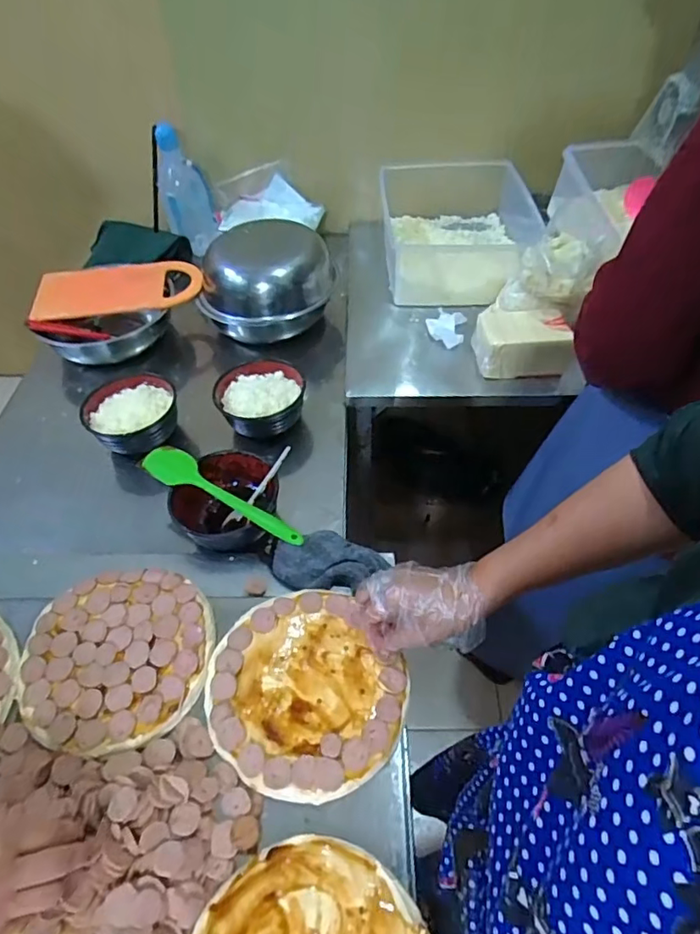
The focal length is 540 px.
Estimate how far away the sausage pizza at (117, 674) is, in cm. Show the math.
Edge pixels: (20, 662), (208, 662)
Real size ≈ 19.9 cm
Size in the image = 208 - 20 = 188 px
Distance from the camera = focal length · real size / size in the image = 540 · 19.9 / 188 = 57.2 cm
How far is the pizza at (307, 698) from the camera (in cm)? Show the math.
Edge pixels: (306, 590), (306, 804)
Real size ≈ 21.5 cm
Size in the image = 804 - 590 = 214 px
Distance from the camera = focal length · real size / size in the image = 540 · 21.5 / 214 = 54.3 cm
